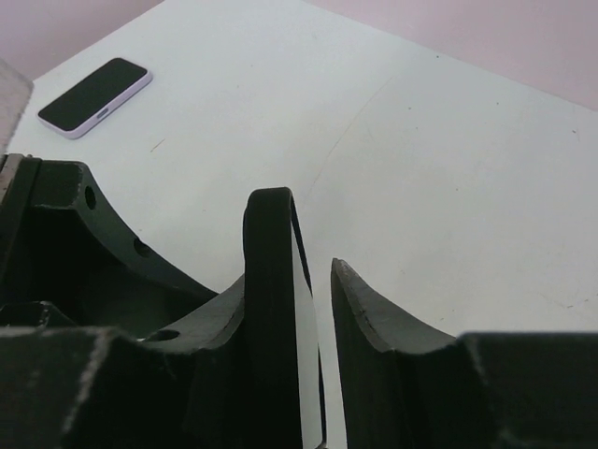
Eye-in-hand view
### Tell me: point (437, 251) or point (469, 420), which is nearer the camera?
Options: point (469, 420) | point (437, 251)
point (469, 420)

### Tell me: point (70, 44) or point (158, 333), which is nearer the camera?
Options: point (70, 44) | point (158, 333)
point (158, 333)

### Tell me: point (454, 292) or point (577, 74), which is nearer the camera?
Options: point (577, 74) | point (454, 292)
point (454, 292)

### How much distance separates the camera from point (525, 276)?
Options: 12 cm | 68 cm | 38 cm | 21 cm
38 cm

